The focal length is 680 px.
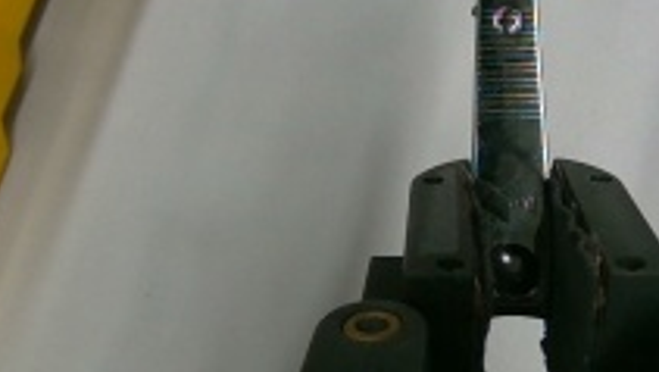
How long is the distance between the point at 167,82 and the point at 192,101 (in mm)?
11

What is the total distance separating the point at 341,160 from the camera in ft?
0.671

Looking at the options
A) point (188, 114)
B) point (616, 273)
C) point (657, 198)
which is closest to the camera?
point (616, 273)

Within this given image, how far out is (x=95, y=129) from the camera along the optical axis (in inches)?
8.95

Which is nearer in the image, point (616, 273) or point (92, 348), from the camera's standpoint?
point (616, 273)

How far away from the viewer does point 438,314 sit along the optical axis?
7.5 cm

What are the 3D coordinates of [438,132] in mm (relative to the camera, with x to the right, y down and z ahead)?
(33, -16, 199)

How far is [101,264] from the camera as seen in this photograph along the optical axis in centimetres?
21.7

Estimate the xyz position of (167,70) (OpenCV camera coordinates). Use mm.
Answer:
(-50, -36, 226)

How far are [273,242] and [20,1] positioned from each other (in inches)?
4.24

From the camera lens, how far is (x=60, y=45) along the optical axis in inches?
9.35

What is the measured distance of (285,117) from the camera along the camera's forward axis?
212mm

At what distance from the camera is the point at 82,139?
0.747 ft

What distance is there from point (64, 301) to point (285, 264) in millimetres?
68

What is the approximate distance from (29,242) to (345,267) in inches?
3.89

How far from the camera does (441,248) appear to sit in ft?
0.262

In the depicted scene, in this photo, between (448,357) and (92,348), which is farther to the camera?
(92,348)

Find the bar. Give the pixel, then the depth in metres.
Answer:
(507, 64), 0.099 metres
